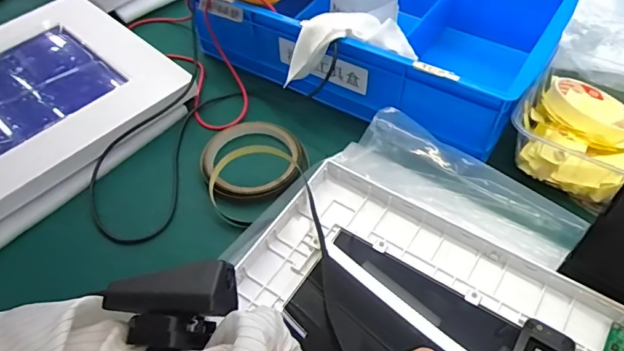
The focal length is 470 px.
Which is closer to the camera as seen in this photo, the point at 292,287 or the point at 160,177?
the point at 292,287

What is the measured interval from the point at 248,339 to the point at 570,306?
0.24 metres

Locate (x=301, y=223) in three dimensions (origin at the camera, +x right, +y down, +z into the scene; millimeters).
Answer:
(-9, 41, 403)

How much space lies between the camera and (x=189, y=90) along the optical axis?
474 millimetres

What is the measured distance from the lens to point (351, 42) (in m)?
0.41

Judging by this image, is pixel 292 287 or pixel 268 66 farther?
pixel 268 66

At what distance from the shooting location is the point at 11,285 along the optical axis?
39.3cm

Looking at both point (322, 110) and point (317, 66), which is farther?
point (322, 110)

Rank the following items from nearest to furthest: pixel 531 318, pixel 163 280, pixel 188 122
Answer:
1. pixel 163 280
2. pixel 531 318
3. pixel 188 122

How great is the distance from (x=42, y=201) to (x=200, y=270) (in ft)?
0.79

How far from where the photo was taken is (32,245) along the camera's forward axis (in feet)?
1.31

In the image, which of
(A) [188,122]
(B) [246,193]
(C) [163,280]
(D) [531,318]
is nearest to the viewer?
(C) [163,280]

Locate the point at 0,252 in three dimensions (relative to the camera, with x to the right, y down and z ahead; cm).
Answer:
(-26.4, 6.5, 38.8)

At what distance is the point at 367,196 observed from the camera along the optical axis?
396mm

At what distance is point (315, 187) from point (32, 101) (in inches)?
12.18

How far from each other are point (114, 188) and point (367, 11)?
0.933 ft

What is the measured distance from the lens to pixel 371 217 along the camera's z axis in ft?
1.27

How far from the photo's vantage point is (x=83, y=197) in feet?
1.38

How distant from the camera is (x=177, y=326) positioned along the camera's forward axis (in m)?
0.24

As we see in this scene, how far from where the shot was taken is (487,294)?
345mm

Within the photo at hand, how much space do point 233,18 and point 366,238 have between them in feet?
0.86

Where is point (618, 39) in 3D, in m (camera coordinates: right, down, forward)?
(0.315, -0.140, 0.503)

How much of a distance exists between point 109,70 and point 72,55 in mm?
70
